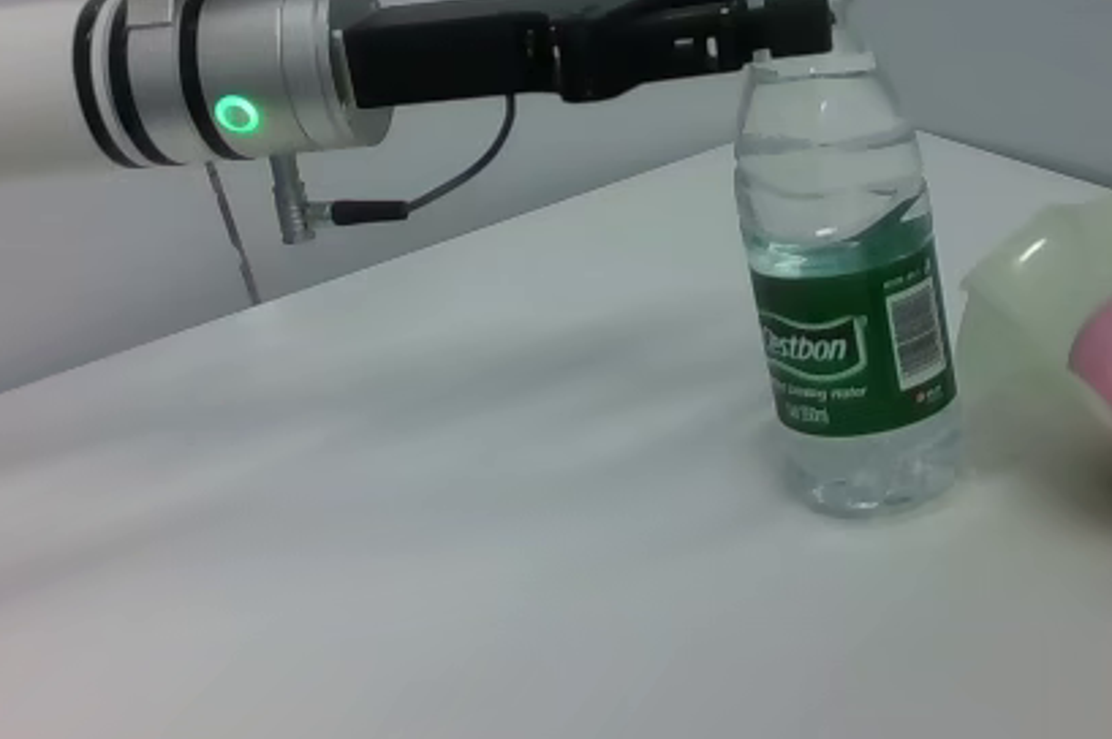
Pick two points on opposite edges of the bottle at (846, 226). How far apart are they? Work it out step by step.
True size ≈ 5.9 cm
Opposite edges: (747, 245), (929, 211)
Size in pixels = √((929 - 747)² + (245 - 211)²) = 185 px
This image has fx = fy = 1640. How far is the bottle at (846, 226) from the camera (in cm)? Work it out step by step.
Distance from the camera = focal length × true size / size in pixels = 1640 × 5.9 / 185 = 52.3 cm
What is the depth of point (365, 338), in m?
0.790
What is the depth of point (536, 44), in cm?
49.2
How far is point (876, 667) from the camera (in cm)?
46.4
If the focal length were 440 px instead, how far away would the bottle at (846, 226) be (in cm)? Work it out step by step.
Distance from the camera = focal length × true size / size in pixels = 440 × 5.9 / 185 = 14.0 cm
